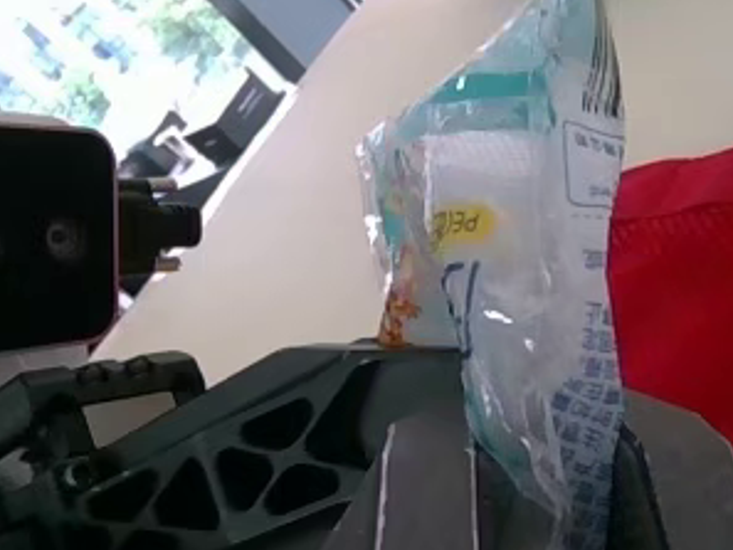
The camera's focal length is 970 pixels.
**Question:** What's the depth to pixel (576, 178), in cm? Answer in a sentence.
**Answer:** The depth of pixel (576, 178) is 8.2 centimetres.

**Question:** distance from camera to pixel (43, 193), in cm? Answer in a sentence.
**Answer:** The z-distance from the camera to pixel (43, 193) is 18.0 centimetres.

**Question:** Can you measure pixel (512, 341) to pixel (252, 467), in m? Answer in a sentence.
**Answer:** The distance separating pixel (512, 341) and pixel (252, 467) is roughly 0.075 metres.

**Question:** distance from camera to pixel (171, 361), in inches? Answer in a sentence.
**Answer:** Pixel (171, 361) sits 7.4 inches from the camera.

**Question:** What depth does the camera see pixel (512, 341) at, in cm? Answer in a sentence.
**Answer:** The distance between the lens and pixel (512, 341) is 7.8 centimetres.

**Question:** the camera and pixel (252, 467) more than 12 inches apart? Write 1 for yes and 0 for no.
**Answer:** 0

